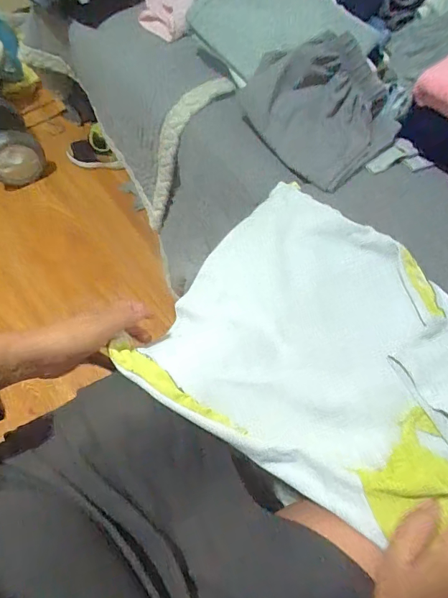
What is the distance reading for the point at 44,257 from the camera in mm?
1090

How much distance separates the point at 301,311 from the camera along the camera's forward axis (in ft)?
1.635

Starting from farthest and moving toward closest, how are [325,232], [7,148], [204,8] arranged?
[7,148], [204,8], [325,232]

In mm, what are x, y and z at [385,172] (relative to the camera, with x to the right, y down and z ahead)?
(235, -183, 593)

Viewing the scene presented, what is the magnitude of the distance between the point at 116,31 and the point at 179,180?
416 mm

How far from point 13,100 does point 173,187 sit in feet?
3.225

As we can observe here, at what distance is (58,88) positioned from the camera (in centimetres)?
120.4

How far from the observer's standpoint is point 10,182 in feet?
3.838

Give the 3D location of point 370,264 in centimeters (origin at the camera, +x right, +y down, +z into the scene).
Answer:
(17.9, -4.3, 49.8)

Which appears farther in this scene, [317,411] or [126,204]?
[126,204]

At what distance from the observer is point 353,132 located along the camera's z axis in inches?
23.97

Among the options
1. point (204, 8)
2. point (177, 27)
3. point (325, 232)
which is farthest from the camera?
point (177, 27)

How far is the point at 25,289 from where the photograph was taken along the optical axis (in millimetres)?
1081

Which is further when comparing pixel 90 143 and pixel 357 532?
pixel 90 143

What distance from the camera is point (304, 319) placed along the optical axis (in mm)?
495

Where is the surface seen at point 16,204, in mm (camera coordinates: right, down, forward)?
(-596, -271, 1170)

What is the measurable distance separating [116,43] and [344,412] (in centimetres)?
95.7

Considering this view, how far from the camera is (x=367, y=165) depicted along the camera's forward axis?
0.599 meters

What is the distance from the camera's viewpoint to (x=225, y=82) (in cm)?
67.6

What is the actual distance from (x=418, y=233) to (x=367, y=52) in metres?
0.282

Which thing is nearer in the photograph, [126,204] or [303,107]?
[303,107]

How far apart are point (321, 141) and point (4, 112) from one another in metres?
0.967

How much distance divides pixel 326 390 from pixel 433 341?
13.0 centimetres
